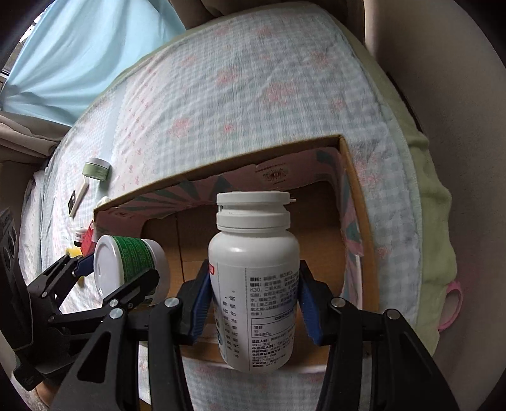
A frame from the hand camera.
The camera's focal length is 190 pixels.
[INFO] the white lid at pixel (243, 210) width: 1.7 cm
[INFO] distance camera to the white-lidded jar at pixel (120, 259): 12.1 cm
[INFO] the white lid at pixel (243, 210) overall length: 3.5 cm
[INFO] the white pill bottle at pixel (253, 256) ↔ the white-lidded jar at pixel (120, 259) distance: 11.0 cm
